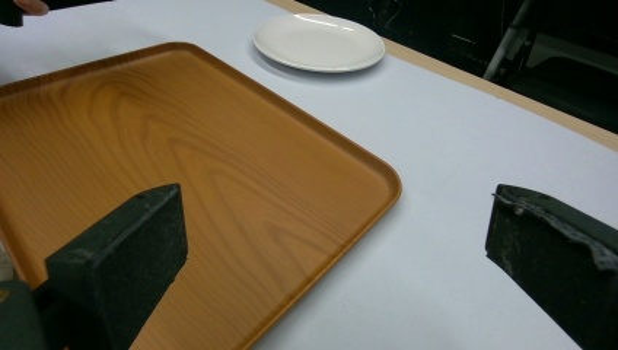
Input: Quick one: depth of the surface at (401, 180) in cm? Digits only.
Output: 30.4
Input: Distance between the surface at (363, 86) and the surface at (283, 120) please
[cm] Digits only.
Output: 13.7
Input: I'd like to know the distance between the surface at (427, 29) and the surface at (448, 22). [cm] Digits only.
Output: 10.7
